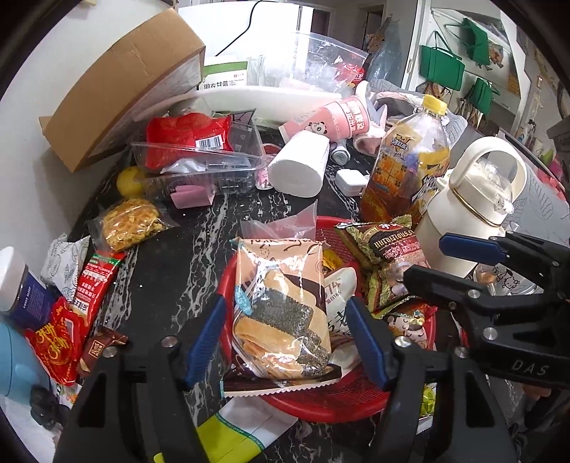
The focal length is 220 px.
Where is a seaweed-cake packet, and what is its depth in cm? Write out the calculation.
Location: (281, 313)
Edge pixels: (233, 310), (326, 308)
Size in the image = √((326 - 233)² + (310 - 308)²) = 93 px
Physical size ≈ 5.2 cm
Depth = focal length · physical size / size in the image = 220 · 5.2 / 93 = 12.3 cm
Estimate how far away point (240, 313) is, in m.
0.114
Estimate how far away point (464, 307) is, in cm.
7.4
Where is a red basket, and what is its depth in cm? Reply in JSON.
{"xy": [320, 402], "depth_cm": 11.2}
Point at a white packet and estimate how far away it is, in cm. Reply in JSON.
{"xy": [336, 292], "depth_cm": 14.4}
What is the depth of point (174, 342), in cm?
7.1
